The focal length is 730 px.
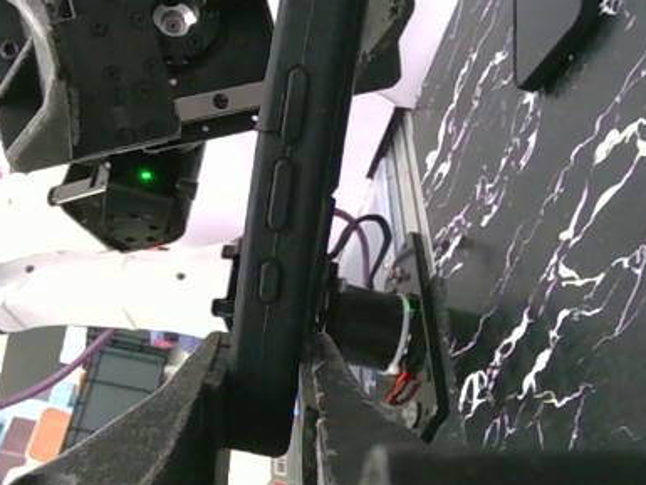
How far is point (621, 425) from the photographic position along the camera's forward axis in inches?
11.70

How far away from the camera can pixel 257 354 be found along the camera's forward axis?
4.65 inches

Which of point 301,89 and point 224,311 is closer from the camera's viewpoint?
point 301,89

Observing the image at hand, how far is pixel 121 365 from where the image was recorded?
9.068ft

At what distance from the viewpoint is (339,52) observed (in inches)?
4.35

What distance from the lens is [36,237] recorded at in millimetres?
457

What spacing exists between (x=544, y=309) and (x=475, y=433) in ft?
0.299

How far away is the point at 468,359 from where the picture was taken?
46.0cm

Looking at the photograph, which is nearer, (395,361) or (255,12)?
(255,12)

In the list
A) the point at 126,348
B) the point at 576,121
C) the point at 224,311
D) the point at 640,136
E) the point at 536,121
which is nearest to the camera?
the point at 640,136

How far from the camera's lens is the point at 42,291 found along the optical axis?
528 millimetres

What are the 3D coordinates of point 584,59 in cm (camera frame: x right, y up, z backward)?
(14.4, 10.1, -40.7)

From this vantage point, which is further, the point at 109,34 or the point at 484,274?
the point at 484,274

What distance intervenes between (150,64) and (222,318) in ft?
0.933

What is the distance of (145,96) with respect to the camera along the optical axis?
0.842 ft

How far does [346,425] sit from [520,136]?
40.3 centimetres

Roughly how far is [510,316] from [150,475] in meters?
0.369

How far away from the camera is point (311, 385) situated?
0.109 metres

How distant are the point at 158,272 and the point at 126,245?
10.3 centimetres

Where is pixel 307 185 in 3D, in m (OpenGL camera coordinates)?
(-0.002, 0.009, -0.113)

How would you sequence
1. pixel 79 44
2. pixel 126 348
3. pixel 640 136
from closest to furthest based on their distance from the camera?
pixel 79 44
pixel 640 136
pixel 126 348

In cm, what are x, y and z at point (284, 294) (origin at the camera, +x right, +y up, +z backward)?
(-0.6, -0.8, -11.6)

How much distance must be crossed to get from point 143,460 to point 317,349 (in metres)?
0.050
